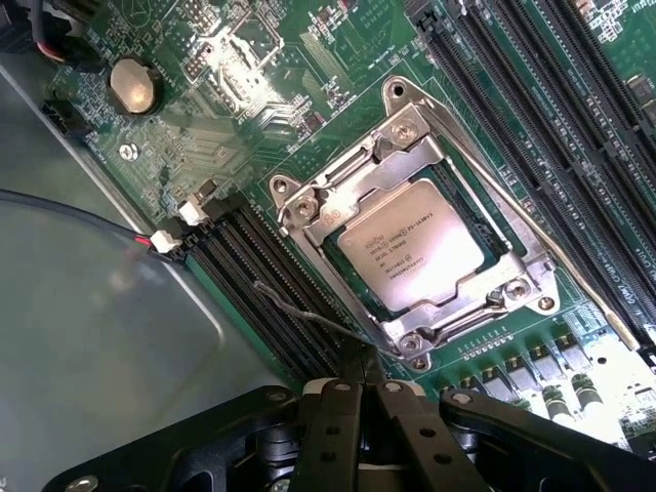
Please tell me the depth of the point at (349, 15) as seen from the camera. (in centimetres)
13.3

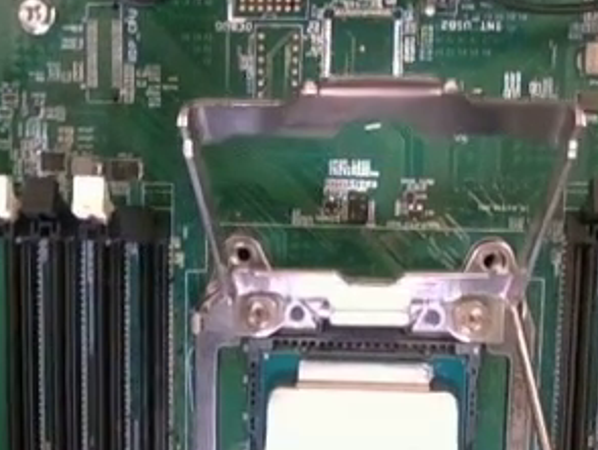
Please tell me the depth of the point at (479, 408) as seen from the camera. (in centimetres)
17.6

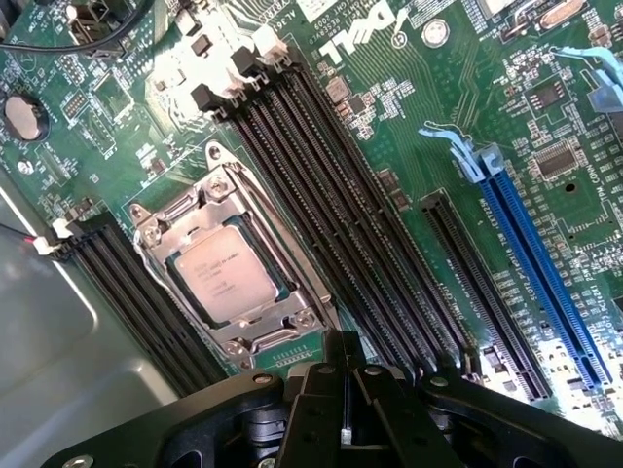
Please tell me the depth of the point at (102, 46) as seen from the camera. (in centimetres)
14.2

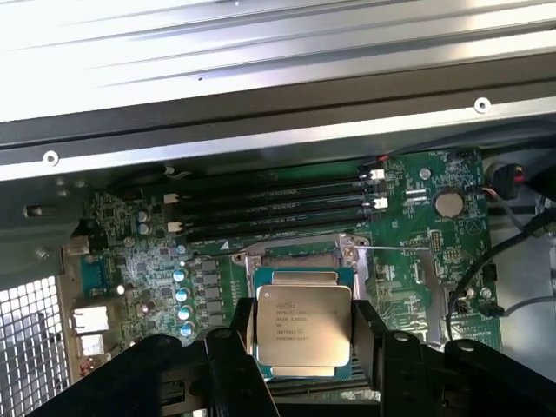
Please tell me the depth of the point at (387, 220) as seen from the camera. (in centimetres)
25.9

